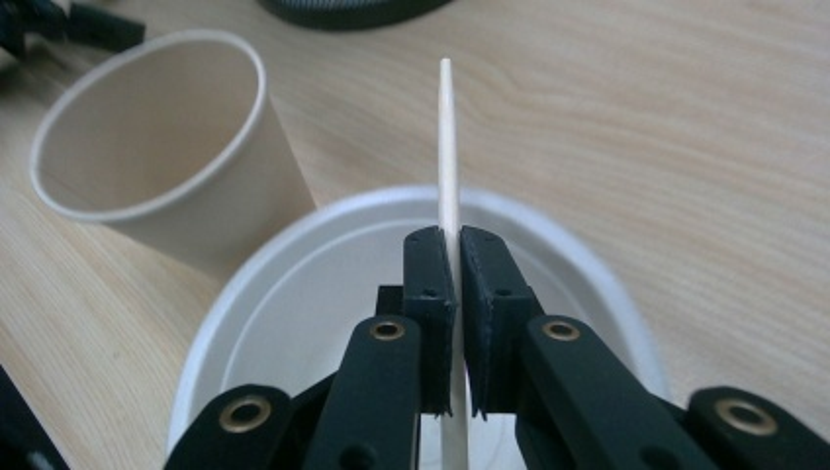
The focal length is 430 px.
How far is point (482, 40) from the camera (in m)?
0.247
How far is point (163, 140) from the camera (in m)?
0.165
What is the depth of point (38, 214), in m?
0.240
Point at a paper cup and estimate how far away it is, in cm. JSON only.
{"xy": [165, 163], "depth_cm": 16.9}
